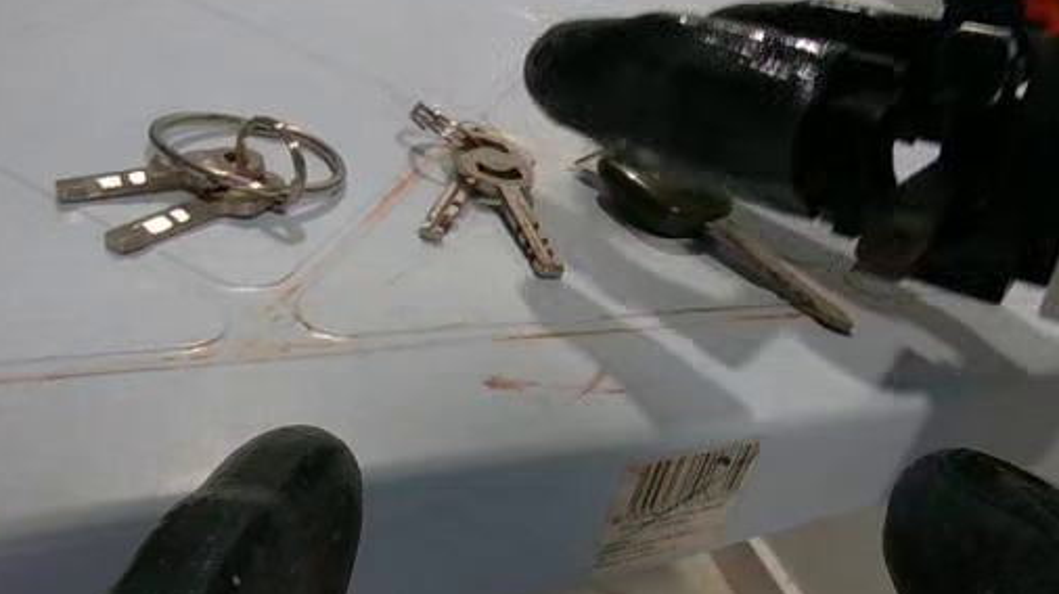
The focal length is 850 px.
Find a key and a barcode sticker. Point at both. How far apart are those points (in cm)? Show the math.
Key: at (170, 222), depth ≈ 16.8 cm
Barcode sticker: at (672, 500), depth ≈ 17.4 cm
Gap in the image plane ≈ 11.6 cm
Depth gap = 17.4 − 16.8 = 0.6 cm
Total distance = √(gap in the image plane² + depth gap²) = √(11.6² + 0.6²) = 11.6 cm
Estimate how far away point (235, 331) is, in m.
0.150
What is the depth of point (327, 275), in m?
0.169
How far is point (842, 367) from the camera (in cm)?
18.7
